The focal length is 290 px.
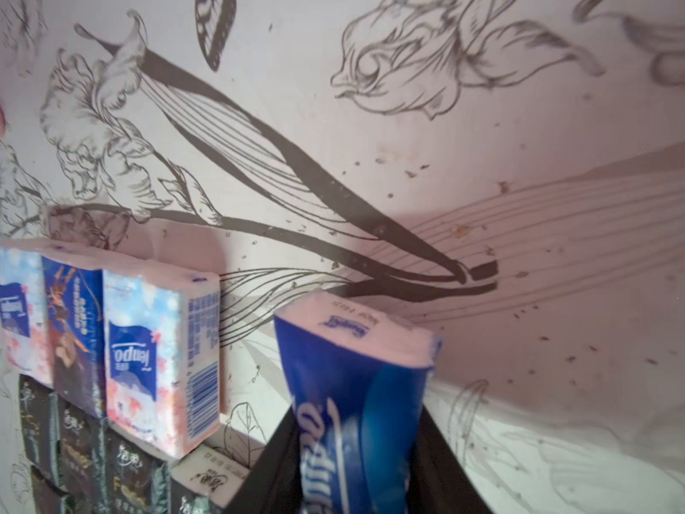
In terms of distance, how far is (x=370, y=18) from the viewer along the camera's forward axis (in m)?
0.102

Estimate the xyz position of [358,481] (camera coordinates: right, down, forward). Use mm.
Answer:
(4, 53, 73)

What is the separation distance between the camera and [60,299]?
152 mm

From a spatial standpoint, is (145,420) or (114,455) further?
(114,455)

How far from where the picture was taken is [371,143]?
10.8 cm

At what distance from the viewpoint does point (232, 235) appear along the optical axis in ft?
0.461

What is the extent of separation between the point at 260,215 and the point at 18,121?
0.213 meters

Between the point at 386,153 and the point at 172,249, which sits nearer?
the point at 386,153

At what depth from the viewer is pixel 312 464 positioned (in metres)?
0.076

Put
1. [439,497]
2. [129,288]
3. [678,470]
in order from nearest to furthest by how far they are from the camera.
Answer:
[439,497], [678,470], [129,288]

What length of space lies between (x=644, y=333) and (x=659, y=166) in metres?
0.045

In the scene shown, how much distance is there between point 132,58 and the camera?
0.154m

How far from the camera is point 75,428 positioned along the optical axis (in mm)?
173

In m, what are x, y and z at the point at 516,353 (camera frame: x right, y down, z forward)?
(0.059, 0.030, 0.096)

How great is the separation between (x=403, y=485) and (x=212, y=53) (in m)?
0.170

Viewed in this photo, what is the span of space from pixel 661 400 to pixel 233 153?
17.5 centimetres

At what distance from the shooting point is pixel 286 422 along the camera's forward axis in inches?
3.26
